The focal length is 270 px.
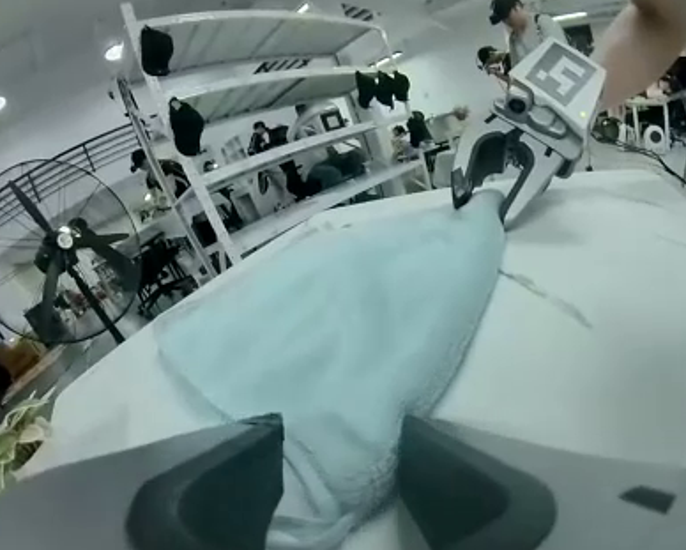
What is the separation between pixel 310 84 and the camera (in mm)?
1638

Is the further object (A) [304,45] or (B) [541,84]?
(A) [304,45]

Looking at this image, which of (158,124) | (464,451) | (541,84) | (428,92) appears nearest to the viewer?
(464,451)

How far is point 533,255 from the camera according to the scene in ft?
0.64

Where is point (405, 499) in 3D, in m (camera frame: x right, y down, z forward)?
(0.028, 0.099, 0.094)

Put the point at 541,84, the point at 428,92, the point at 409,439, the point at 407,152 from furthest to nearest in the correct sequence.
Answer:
1. the point at 428,92
2. the point at 407,152
3. the point at 541,84
4. the point at 409,439

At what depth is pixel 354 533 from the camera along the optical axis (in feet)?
0.25

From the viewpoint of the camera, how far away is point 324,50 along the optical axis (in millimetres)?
2050

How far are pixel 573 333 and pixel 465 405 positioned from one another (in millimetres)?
75

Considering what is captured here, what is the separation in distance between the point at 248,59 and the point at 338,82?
0.73 m

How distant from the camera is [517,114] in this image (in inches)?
8.76

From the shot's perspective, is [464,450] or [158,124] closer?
[464,450]

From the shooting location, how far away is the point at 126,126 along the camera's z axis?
473.4cm

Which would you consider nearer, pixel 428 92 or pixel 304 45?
pixel 304 45

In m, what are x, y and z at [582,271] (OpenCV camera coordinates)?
(0.172, -0.005, 0.155)

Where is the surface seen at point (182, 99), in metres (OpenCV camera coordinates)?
(-0.722, -0.811, 0.999)

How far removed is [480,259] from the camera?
19.8 cm

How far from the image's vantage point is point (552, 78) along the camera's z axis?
0.605ft

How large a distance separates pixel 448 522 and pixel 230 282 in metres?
0.45

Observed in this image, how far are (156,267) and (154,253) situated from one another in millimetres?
143

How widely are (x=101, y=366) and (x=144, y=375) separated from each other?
0.555 ft

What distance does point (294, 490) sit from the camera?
3.81 inches

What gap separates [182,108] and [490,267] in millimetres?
1310
